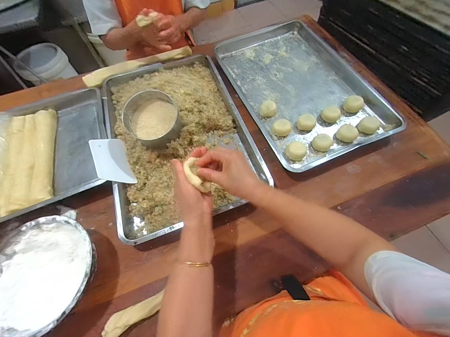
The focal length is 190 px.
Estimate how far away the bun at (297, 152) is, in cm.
54.6
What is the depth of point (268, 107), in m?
0.620
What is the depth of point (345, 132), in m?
0.559
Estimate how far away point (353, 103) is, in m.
0.605
